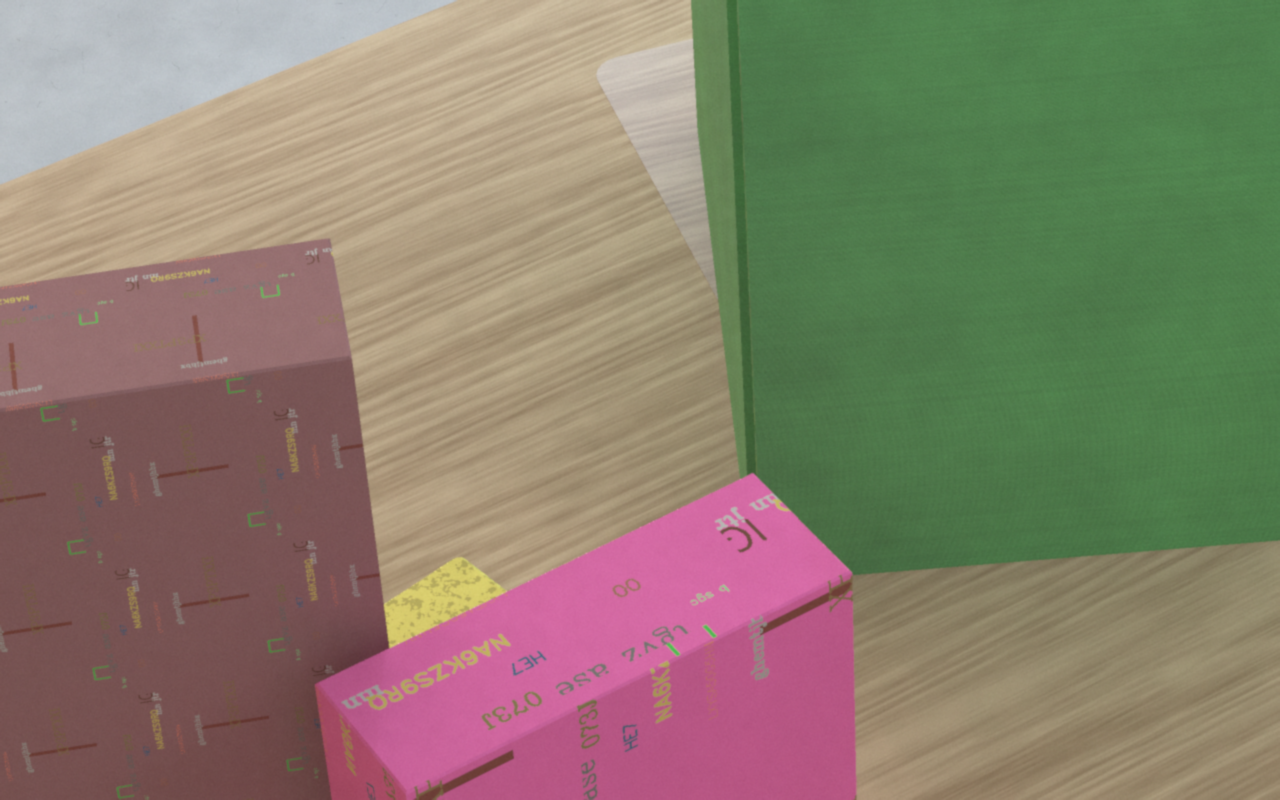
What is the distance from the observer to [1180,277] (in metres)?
1.461

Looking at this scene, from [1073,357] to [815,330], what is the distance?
0.317 feet

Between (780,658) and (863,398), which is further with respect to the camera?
(863,398)

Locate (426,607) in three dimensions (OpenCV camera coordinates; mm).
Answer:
(-79, 77, 1508)

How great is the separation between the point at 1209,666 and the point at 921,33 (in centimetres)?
28.1

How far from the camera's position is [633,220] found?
1.714m

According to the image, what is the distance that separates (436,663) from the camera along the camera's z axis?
125.4 centimetres

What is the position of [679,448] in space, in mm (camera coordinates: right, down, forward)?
(16, 19, 1609)

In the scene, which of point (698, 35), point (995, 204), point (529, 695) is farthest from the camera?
point (698, 35)

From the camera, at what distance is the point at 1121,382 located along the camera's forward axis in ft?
4.900

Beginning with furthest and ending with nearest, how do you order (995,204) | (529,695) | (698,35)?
(698,35), (995,204), (529,695)

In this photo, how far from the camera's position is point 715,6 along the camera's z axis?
4.812 feet

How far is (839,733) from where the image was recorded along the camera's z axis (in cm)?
132.0

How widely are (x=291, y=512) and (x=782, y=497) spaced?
334mm

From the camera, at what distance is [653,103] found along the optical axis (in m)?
1.772

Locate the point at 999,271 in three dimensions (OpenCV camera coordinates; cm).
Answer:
(12.8, -4.6, 145.4)

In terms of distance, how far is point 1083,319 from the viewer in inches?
57.94

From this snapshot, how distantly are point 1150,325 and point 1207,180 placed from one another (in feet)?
0.224

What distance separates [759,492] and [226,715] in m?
0.183

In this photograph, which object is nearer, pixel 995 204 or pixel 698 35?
pixel 995 204

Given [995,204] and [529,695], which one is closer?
[529,695]

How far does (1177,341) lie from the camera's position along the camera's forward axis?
1.482 meters

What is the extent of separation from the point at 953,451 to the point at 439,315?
26.3 cm
